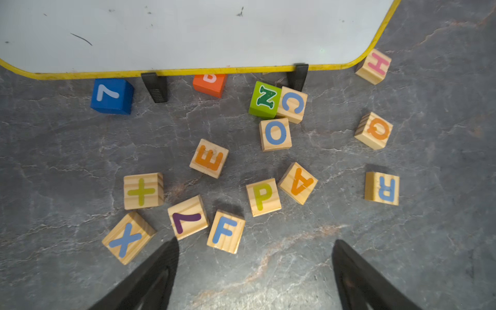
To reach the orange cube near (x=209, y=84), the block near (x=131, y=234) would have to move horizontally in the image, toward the right.
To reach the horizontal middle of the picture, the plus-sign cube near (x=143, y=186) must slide right.
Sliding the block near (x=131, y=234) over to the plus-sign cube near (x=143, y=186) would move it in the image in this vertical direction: up.
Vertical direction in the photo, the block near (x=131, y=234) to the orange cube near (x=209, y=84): up.
